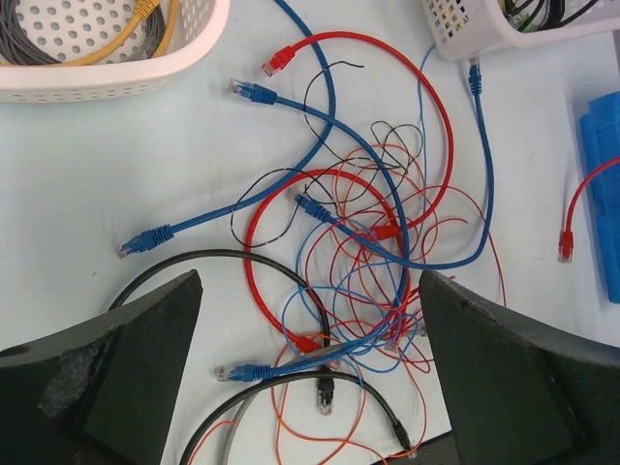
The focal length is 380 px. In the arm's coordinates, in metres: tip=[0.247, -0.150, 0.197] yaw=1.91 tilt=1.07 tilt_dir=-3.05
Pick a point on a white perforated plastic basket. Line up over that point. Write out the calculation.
White perforated plastic basket: at (70, 29)
Where the gripper would land: (220, 284)
Error right in the picture ≈ -0.121 m
Error up in the picture ≈ 0.193 m
Picture right, in the arm's axes = (cos(yaw), sin(yaw)) = (cos(1.91), sin(1.91)) = (-0.333, 0.943)
Picture up, in the arm's axes = (-sin(yaw), cos(yaw)) = (-0.943, -0.333)
Move = error right * picture right + error up * picture up = -0.121 * (-0.333, 0.943) + 0.193 * (-0.943, -0.333) = (-0.142, -0.178) m
Goal = tip + move = (0.247, -0.150) + (-0.142, -0.178) = (0.105, -0.328) m
Distance to move = sqrt((-0.142)^2 + (-0.178)^2) = 0.228 m
Lined up before the move (within 0.02 m)? 0.228 >= 0.02, so no
